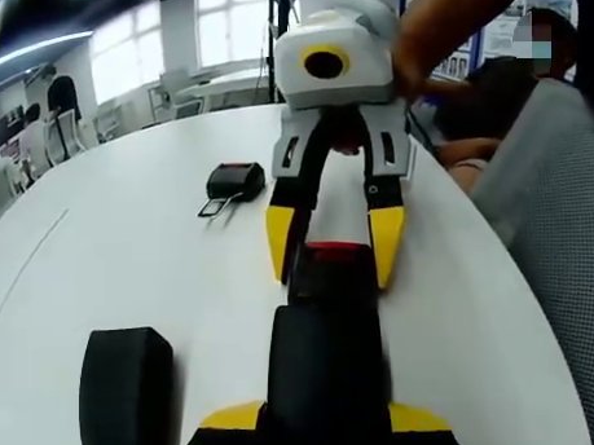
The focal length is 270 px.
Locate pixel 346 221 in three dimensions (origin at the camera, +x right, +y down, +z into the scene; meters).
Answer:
(0.041, -0.001, 0.226)

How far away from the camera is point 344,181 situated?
28.5 centimetres

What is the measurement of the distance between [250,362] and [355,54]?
0.616ft

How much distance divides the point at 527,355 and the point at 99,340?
0.843ft

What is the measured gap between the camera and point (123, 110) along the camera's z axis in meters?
2.91

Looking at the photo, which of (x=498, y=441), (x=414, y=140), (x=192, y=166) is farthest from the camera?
(x=414, y=140)

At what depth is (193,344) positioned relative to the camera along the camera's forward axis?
14.2cm

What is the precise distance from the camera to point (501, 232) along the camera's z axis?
0.726ft

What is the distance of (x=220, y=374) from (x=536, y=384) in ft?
0.62

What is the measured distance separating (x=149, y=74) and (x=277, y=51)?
13.173 feet

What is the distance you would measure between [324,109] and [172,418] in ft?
0.73

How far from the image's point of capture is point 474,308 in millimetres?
146

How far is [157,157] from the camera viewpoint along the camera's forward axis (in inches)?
16.67

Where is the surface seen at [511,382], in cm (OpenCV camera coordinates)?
(12.3, 8.6, 10.0)

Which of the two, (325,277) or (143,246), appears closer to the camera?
(325,277)

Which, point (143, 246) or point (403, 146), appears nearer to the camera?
point (403, 146)

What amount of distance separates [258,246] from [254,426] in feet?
0.47

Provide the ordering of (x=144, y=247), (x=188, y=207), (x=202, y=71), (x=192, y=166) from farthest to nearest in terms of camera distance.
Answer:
(x=202, y=71) → (x=192, y=166) → (x=188, y=207) → (x=144, y=247)

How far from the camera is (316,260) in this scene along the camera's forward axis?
0.15 m

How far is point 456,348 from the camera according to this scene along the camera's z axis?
0.13 metres

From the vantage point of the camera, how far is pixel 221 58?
3157mm

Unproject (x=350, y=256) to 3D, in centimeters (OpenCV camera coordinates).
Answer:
(3.0, 1.9, 15.1)

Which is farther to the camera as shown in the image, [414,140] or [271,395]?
[414,140]
